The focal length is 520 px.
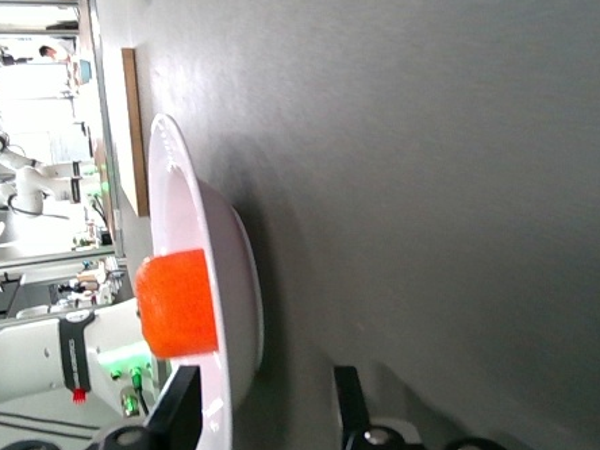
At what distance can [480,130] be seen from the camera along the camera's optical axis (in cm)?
11.3

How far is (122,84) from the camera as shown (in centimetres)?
73.1

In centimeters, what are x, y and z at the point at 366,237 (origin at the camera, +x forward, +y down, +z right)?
(16.4, 0.4, 2.1)

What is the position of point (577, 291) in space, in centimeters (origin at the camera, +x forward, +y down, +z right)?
(9.6, 1.2, 5.0)

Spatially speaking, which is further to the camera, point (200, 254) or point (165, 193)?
point (165, 193)

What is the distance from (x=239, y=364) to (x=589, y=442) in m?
0.17

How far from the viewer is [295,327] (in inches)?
9.16

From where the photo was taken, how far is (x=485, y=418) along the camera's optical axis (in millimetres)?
123

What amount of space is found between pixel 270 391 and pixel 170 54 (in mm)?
295

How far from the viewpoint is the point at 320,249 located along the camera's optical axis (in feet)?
0.65

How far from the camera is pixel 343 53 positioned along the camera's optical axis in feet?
0.54

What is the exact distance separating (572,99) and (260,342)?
20.7 centimetres

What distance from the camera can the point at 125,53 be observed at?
683 millimetres

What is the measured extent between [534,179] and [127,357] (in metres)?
0.80

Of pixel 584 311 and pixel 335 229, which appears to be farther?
pixel 335 229

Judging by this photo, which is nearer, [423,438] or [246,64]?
[423,438]

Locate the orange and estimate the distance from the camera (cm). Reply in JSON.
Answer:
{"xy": [176, 304], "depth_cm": 27.4}

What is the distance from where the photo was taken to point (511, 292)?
11.1 centimetres
